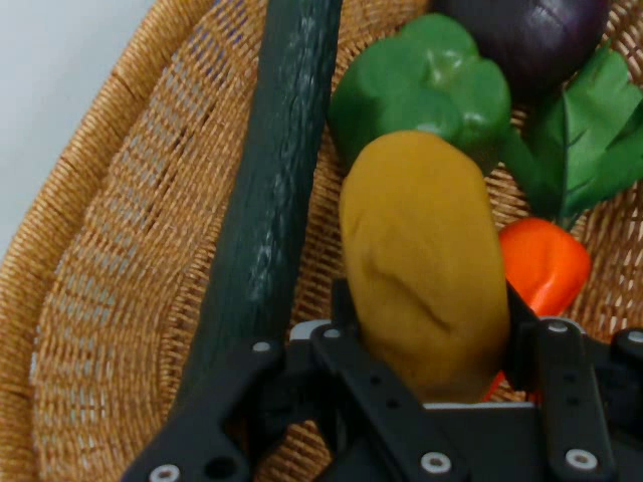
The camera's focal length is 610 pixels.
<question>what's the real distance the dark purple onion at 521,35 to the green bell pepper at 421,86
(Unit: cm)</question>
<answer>Roughly 5.8 cm</answer>
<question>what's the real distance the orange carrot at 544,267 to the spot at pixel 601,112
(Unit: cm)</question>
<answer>Roughly 8.1 cm</answer>
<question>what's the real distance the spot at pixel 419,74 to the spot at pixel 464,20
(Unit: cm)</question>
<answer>Roughly 4.8 cm</answer>
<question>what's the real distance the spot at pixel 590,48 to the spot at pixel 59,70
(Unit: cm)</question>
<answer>Roughly 28.0 cm</answer>
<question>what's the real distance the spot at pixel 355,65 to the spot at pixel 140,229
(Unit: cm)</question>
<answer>Roughly 13.6 cm</answer>
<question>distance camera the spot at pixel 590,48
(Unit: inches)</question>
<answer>Roughly 10.8 in</answer>
